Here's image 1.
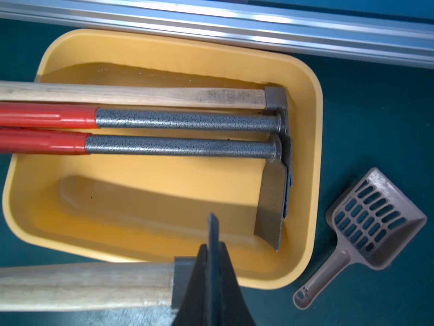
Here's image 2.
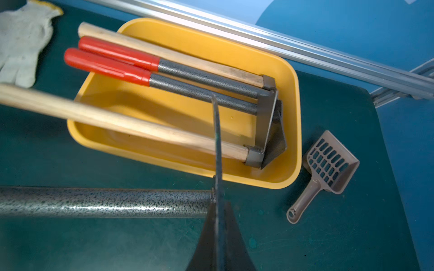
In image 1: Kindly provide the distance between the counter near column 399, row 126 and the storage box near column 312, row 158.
approx. 18.8 cm
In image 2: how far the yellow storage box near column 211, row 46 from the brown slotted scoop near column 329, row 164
approx. 34.6 cm
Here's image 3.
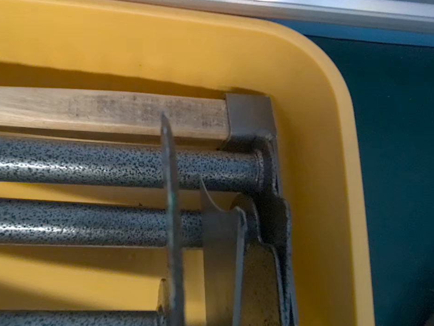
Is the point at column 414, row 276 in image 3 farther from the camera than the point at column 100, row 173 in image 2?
no
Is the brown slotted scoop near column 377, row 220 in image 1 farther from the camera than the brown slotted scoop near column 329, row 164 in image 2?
no
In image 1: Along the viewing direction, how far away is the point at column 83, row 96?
approx. 19.9 cm
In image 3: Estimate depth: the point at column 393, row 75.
approx. 27.9 cm
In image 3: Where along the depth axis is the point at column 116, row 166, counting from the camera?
approx. 14.7 cm
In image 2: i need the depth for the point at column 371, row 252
approx. 29.1 cm
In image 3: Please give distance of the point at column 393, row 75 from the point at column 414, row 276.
approx. 14.6 cm
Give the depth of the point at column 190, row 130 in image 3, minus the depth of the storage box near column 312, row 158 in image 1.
-4.4 cm
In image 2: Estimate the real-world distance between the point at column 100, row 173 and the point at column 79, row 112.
approx. 10.9 cm
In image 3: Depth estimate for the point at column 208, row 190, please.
approx. 16.6 cm
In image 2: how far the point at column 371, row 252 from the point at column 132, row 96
approx. 54.7 cm
